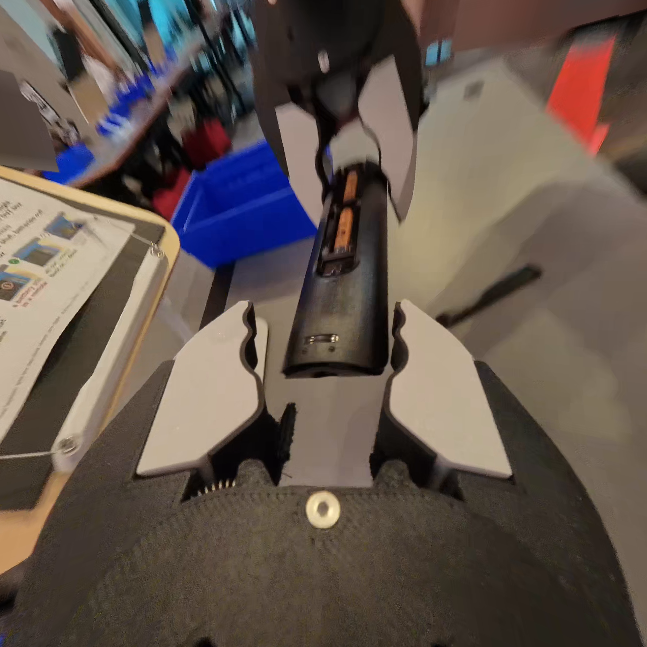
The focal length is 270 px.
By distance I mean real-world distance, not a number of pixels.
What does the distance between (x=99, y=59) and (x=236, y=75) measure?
1.767 m

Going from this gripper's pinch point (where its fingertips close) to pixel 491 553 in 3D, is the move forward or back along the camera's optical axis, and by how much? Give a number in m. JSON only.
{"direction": "back", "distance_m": 0.099}

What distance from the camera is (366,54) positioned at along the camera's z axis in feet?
0.509

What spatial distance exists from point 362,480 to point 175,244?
0.337 m

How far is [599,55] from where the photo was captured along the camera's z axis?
38.98 inches

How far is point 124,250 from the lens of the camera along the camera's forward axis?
0.961ft

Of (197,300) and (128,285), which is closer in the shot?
(128,285)

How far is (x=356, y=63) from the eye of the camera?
0.159 metres

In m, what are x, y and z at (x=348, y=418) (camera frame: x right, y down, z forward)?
(0.028, 0.106, 0.305)

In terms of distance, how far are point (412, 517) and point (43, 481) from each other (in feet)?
0.866

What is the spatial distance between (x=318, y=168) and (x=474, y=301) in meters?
0.235

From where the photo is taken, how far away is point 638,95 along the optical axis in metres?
1.336

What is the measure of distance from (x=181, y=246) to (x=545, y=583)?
56.6 centimetres

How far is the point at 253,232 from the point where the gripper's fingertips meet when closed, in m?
0.378

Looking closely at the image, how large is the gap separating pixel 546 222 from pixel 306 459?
1.318 ft

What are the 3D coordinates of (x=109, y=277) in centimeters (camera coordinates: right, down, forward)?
(-21.4, -4.6, 27.0)

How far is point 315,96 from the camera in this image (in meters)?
0.179

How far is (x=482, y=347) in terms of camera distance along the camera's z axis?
0.947 feet

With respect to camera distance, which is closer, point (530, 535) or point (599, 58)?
point (530, 535)

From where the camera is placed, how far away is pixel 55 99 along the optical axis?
187.93 inches

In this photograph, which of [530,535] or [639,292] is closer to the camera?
[530,535]

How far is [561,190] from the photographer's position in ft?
1.134

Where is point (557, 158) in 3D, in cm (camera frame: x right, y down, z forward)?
(32.3, -22.7, 37.4)

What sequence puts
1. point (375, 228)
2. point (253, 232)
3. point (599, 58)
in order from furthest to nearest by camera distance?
point (599, 58)
point (253, 232)
point (375, 228)

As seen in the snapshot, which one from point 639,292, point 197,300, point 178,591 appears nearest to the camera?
point 178,591

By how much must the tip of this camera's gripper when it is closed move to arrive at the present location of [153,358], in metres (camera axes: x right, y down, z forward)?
(-0.306, 0.074, 0.344)

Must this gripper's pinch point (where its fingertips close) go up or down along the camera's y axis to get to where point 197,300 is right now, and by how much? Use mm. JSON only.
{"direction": "up", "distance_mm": 34}
